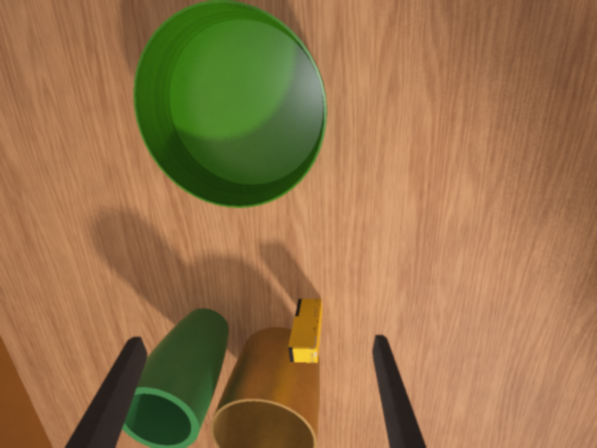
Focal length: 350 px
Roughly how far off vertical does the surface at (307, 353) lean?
88 degrees
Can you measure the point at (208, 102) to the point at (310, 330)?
161 mm
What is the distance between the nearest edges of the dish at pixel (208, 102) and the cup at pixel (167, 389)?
103 mm
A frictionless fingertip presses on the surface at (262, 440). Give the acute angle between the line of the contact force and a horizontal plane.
1 degree
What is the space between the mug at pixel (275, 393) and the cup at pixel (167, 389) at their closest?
5 mm
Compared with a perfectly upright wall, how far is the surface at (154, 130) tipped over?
3 degrees
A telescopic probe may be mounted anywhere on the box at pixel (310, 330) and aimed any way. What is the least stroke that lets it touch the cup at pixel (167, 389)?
55 mm
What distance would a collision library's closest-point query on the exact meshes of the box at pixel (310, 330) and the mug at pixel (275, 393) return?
17 mm
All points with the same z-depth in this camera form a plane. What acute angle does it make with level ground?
24 degrees
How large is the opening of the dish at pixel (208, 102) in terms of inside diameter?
101 mm
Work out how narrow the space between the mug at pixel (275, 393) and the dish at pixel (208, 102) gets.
115 mm
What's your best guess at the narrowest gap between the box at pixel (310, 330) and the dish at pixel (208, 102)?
91 mm
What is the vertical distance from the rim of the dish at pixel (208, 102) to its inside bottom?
35 mm
